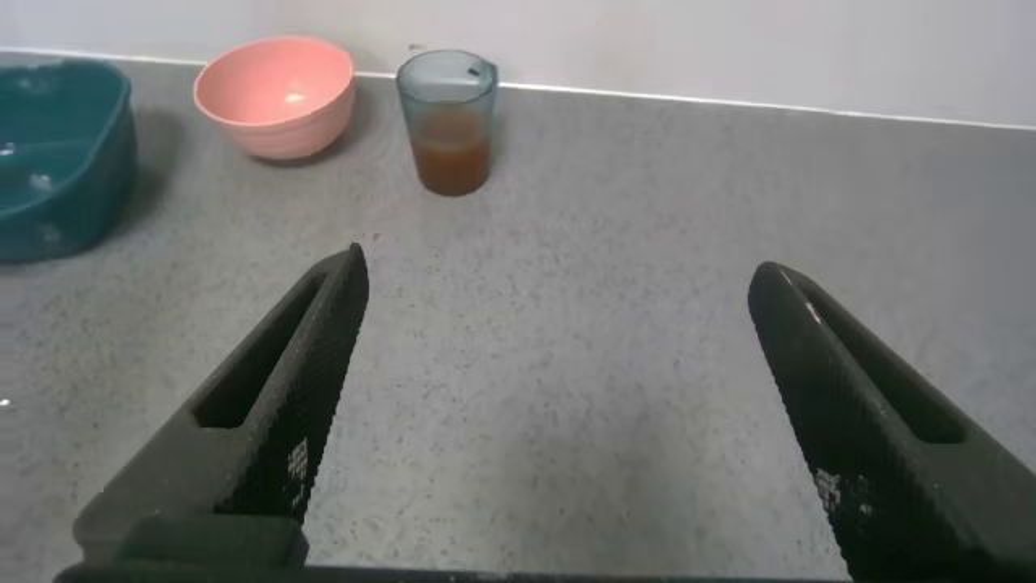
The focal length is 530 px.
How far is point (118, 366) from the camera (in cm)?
39.8
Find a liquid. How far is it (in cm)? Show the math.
Position in the image: (450, 140)
Edges: (413, 153), (489, 153)
Span in pixels = 489 - 413 = 76 px
Actual span ≈ 7.0 cm
Depth = focal length · actual span / span in pixels = 530 · 7.0 / 76 = 48.8 cm
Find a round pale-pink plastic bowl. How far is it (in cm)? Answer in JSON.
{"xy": [275, 94], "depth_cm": 54.6}
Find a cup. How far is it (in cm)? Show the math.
Position in the image: (447, 80)
Edges: (447, 51), (447, 195)
Span in pixels = 195 - 51 = 144 px
Actual span ≈ 13.0 cm
Depth = focal length · actual span / span in pixels = 530 · 13.0 / 144 = 47.8 cm
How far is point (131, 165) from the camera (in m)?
0.487
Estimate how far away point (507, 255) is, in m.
0.471
